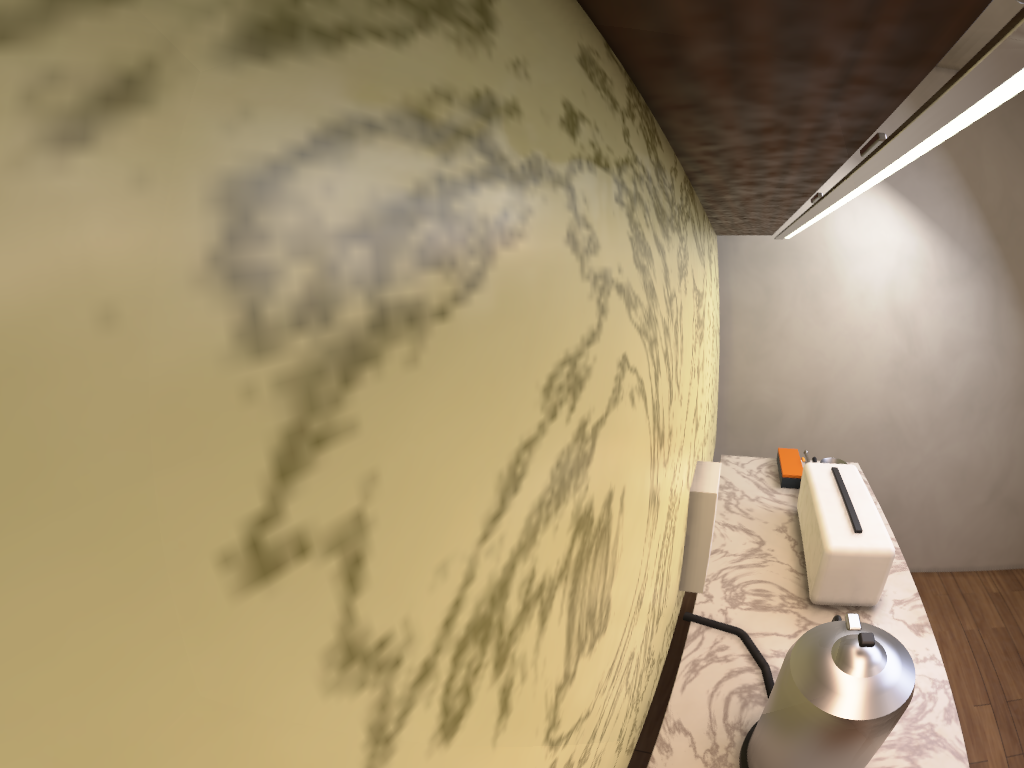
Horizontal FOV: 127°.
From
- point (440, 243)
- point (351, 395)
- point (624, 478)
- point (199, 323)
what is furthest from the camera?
point (624, 478)

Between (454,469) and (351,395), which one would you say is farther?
(454,469)

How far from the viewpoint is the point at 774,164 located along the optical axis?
611 mm

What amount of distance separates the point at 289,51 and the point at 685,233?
70.8cm

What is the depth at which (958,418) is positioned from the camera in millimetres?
1716

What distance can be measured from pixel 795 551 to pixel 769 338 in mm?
1320

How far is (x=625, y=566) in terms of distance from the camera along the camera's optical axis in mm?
362

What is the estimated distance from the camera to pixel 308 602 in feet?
0.274

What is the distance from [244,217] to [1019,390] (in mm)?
3247

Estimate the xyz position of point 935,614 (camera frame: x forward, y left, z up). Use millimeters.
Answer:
(1570, -2371, -1290)

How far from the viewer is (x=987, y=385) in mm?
1589

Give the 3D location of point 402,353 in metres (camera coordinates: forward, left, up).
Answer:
(0.110, 0.027, 0.007)

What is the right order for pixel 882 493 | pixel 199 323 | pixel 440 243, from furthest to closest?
pixel 882 493, pixel 440 243, pixel 199 323

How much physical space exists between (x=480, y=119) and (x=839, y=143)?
23.55 inches

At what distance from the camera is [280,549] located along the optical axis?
0.078 metres

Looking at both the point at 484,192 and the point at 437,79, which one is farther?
the point at 484,192

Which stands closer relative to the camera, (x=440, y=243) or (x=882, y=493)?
(x=440, y=243)

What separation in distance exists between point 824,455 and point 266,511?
278.3 centimetres

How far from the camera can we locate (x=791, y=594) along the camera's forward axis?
1.047 meters

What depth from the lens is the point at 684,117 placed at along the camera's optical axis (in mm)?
440

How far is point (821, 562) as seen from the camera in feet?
3.133

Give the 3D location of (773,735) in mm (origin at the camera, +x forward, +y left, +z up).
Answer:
(515, -429, -576)

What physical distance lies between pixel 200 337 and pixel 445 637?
11.3cm
